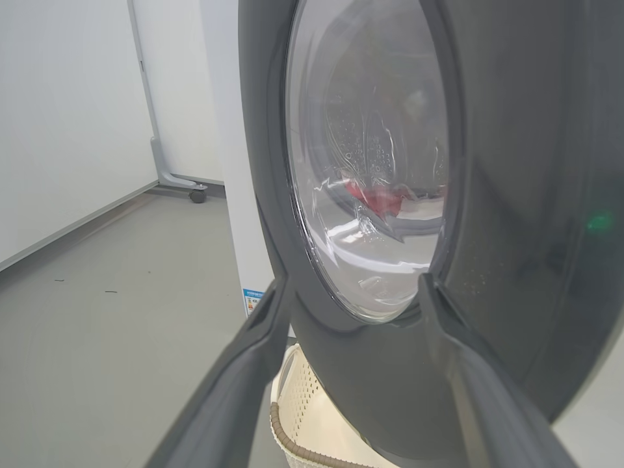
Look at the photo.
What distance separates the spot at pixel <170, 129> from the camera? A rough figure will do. 1.17m
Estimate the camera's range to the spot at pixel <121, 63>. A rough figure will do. 1.01m
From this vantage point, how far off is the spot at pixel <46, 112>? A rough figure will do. 0.85m
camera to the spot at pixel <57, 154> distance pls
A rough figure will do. 0.89m
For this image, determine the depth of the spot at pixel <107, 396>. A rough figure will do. 0.57m
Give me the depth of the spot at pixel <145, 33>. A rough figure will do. 1.02m
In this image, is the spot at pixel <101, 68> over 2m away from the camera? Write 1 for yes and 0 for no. 0
